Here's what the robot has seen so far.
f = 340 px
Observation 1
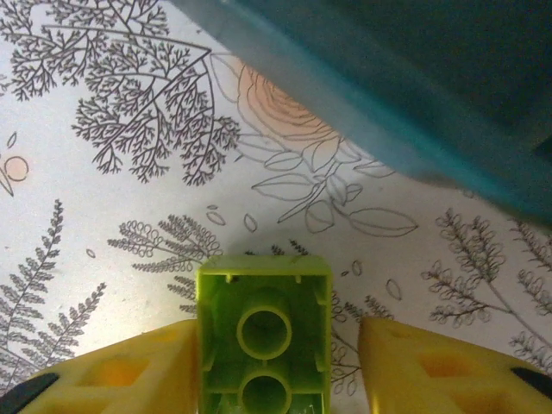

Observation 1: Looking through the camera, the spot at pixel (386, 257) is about 101 millimeters away.
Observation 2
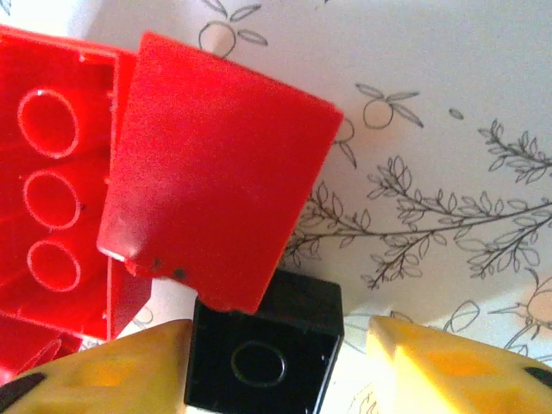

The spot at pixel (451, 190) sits 79 millimeters from the camera.
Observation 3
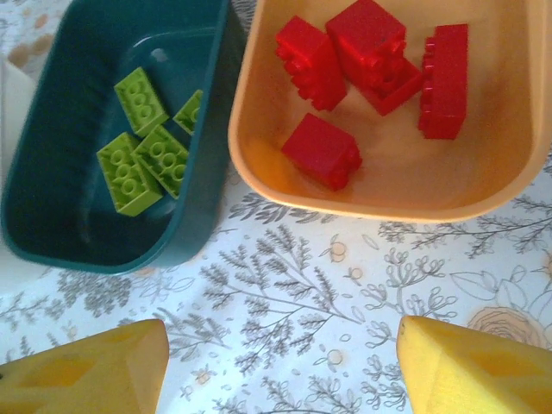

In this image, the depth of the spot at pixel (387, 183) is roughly 227 millimeters.
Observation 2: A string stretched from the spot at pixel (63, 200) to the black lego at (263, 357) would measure 57 millimeters.
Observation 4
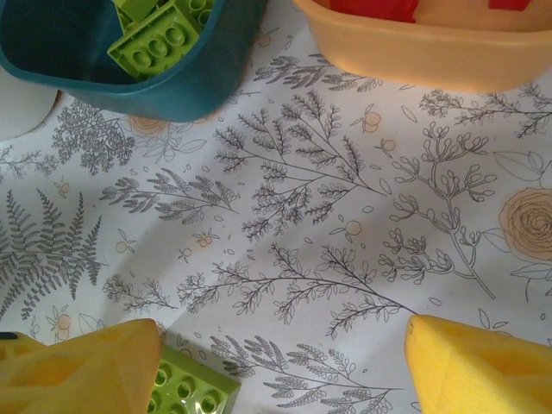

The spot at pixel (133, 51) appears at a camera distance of 219 millimeters.
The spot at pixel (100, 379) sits 65 millimeters from the camera.
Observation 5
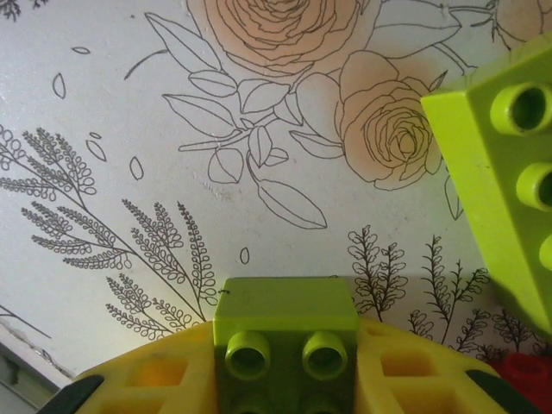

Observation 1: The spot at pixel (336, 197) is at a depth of 100 millimeters.
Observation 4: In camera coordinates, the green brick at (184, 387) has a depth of 185 millimeters.
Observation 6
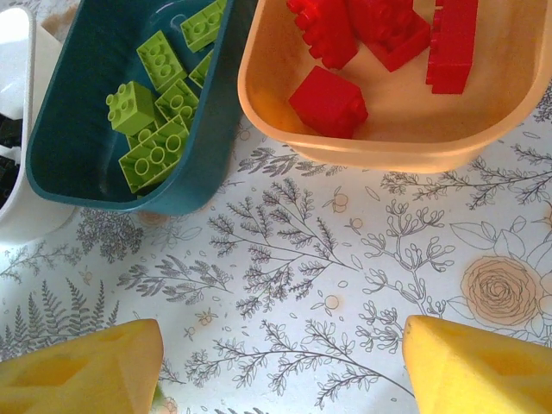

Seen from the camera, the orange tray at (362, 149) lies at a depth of 171 millimeters.
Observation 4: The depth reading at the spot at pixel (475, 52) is 148 millimeters.
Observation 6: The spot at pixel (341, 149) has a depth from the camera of 176 millimeters.
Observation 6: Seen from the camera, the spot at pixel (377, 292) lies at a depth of 212 millimeters.
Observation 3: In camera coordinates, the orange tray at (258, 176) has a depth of 198 millimeters.
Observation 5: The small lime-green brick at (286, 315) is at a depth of 75 millimeters.
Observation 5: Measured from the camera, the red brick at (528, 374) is 89 millimeters away.
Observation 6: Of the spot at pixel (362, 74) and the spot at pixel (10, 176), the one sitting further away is the spot at pixel (10, 176).
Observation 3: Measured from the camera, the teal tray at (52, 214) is 279 millimeters away.
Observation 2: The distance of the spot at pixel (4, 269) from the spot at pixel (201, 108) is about 67 millimeters.
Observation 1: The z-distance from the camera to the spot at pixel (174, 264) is 101 millimeters.
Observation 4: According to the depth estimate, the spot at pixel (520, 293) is 172 millimeters from the camera.
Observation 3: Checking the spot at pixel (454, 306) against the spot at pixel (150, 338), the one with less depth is the spot at pixel (150, 338).
